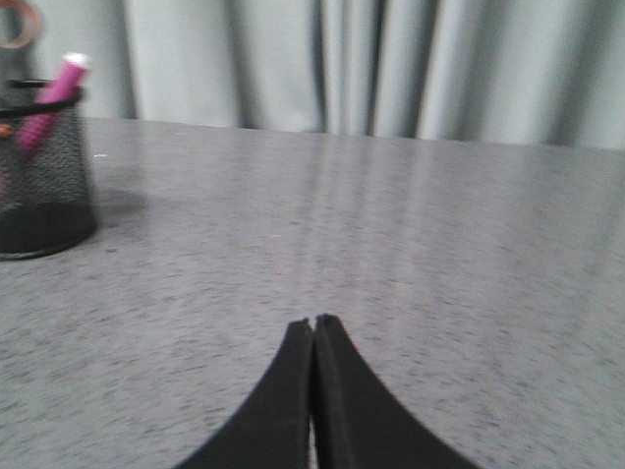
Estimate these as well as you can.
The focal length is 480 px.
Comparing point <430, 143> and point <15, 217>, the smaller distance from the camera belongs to point <15, 217>.
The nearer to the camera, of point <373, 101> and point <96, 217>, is point <96, 217>.
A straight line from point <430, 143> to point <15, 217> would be 429 mm long.
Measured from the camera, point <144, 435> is 198 mm away.
